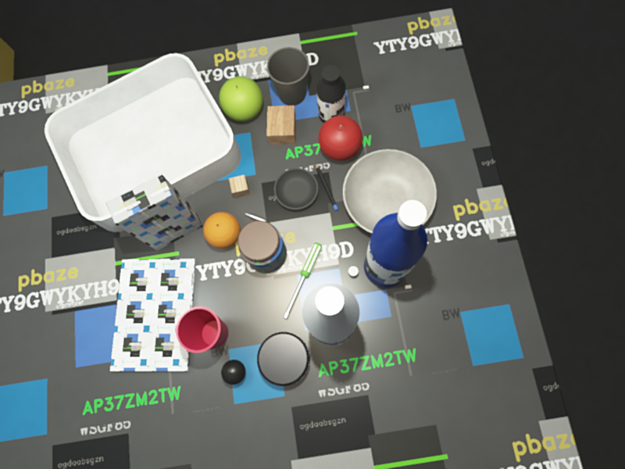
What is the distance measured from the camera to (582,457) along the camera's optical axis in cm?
129.1

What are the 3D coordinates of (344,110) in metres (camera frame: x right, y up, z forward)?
(0.061, 0.234, 0.881)

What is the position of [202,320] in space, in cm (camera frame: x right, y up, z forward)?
(-18.2, -14.3, 77.5)

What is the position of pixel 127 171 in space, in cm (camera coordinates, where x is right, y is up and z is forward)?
(-35.0, 11.9, 88.3)

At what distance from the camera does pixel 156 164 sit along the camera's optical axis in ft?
2.90

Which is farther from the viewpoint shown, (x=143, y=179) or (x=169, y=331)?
(x=143, y=179)

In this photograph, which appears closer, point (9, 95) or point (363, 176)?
point (363, 176)

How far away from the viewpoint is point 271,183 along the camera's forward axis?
866 millimetres

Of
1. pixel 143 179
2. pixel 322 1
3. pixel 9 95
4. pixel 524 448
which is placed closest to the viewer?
pixel 524 448

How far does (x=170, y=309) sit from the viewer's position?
0.80 meters

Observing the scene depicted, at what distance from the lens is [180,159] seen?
2.901 ft

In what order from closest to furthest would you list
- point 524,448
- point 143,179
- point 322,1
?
point 524,448 < point 143,179 < point 322,1

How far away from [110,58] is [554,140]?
5.207 ft

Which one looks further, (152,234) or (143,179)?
(143,179)

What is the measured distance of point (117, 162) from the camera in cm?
88.9

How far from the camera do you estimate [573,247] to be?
4.745 ft

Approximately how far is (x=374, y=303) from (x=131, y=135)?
1.842 feet

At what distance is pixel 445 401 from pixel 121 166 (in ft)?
2.35

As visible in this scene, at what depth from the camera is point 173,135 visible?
899mm

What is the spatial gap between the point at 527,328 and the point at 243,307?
47.9 cm

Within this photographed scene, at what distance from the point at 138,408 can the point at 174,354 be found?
10.4cm

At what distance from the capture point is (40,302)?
828 mm

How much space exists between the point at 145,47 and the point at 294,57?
110.5cm
